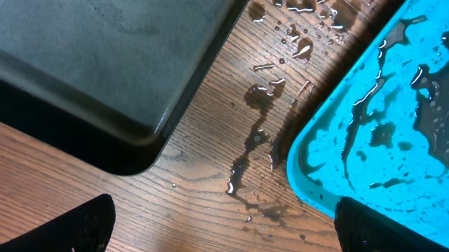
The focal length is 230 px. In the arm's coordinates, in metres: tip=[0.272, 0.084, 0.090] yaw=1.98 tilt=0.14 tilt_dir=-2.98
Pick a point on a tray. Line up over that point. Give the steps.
Tray: pixel (106, 59)
Spot straight below the gripper: (220, 129)
Gap right in the image ~ -0.080 m
Gap up in the image ~ 0.057 m
Image right, in the arm's axes = (cos(yaw), sin(yaw)) = (cos(1.98), sin(1.98)) = (-0.398, 0.917)
Image up, in the arm's axes = (-sin(yaw), cos(yaw)) = (-0.917, -0.398)
Move = gap right * image right + gap up * image up = -0.080 * (-0.398, 0.917) + 0.057 * (-0.917, -0.398) = (-0.020, -0.096) m
Target = tip + move = (0.272, 0.084) + (-0.020, -0.096) = (0.252, -0.012) m
Length of the move = sqrt((-0.020)**2 + (-0.096)**2) = 0.098 m
Lined up before moving (within 0.02 m)? 0.098 >= 0.02, so no
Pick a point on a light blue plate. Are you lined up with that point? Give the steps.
Light blue plate: pixel (412, 202)
Spot straight below the gripper: (220, 129)
Gap right in the image ~ 0.183 m
Gap up in the image ~ -0.074 m
Image right, in the arm's axes = (cos(yaw), sin(yaw)) = (cos(1.98), sin(1.98)) = (-0.398, 0.917)
Image up, in the arm's axes = (-sin(yaw), cos(yaw)) = (-0.917, -0.398)
Move = gap right * image right + gap up * image up = 0.183 * (-0.398, 0.917) + (-0.074) * (-0.917, -0.398) = (-0.005, 0.197) m
Target = tip + move = (0.272, 0.084) + (-0.005, 0.197) = (0.267, 0.281) m
Length of the move = sqrt((-0.005)**2 + 0.197**2) = 0.197 m
Lined up (within 0.02 m)? 0.197 >= 0.02, so no
